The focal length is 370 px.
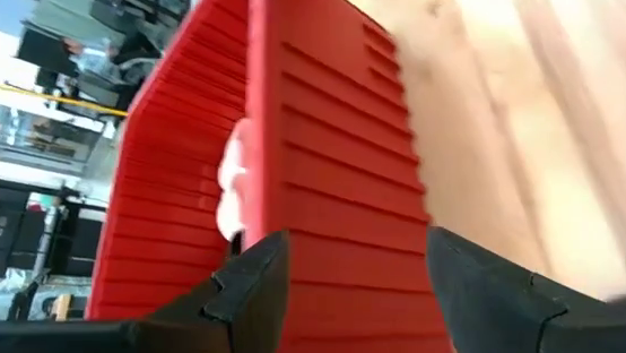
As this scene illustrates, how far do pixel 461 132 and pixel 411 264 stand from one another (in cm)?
13.7

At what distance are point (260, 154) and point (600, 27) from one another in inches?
10.94

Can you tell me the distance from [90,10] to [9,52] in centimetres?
146.8

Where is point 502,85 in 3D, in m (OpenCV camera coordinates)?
(0.172, -0.083, 0.326)

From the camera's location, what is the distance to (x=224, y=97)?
0.582 metres

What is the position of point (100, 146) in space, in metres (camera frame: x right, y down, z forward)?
(-3.094, -0.436, 5.341)

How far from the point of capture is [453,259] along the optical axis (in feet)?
0.280

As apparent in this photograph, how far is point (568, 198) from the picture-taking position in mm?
263

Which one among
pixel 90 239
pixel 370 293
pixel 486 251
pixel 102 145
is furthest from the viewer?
pixel 102 145

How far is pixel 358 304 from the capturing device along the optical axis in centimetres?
24.8

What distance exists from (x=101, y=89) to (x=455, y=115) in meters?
5.426

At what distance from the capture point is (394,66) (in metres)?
0.418

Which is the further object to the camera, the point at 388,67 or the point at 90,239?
the point at 90,239

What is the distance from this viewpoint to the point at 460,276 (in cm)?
8.2

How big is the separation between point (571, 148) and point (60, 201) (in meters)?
3.033

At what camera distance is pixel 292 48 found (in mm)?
287

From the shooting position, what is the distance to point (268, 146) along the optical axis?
9.11 inches

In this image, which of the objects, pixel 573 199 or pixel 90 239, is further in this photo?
pixel 90 239

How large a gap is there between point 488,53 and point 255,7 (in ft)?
0.726

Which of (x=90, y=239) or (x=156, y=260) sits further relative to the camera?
(x=90, y=239)

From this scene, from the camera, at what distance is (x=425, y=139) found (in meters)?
0.377

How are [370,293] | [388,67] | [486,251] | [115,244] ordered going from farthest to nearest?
[115,244] → [388,67] → [370,293] → [486,251]

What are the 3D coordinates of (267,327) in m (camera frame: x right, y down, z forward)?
(-0.010, 0.034, 0.081)
